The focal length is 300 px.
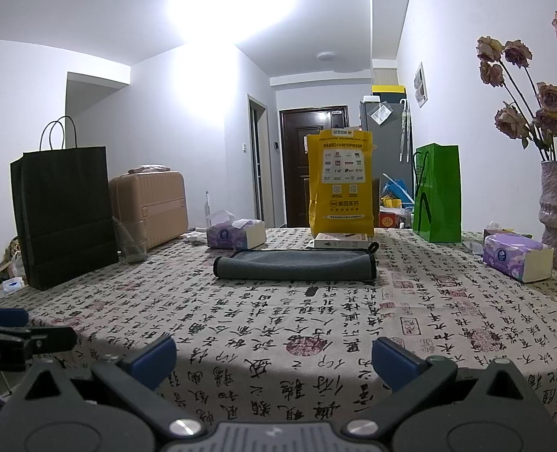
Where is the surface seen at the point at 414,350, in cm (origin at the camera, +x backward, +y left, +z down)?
(-27.2, -14.4, 12.6)

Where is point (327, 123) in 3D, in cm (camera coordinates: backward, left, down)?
(-489.3, -82.0, -176.5)

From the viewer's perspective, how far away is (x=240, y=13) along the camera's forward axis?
2.61 m

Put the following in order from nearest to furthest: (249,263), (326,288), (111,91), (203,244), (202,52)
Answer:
(326,288), (249,263), (203,244), (202,52), (111,91)

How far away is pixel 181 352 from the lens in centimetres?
29.8

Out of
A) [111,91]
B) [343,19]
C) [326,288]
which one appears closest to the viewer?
[326,288]

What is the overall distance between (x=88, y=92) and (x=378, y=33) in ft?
11.98

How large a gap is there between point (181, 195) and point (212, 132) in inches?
93.23

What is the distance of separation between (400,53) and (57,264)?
12.469ft

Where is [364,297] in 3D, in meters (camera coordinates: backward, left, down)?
(-0.425, -0.128, 0.104)

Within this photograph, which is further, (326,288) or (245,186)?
(245,186)

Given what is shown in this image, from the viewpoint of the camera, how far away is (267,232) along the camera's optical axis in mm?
1011

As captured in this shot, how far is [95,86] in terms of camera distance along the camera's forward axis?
10.146 ft

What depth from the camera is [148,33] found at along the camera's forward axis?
2.66 metres

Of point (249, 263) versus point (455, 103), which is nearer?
point (249, 263)

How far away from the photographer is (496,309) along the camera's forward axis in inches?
13.07

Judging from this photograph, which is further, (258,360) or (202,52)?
(202,52)

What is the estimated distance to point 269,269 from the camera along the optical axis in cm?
52.6

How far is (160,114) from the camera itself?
3285 mm

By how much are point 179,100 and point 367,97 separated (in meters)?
2.15

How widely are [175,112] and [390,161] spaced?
2.52m

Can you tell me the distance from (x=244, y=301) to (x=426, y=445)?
41.4cm

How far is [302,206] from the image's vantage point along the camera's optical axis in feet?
16.96
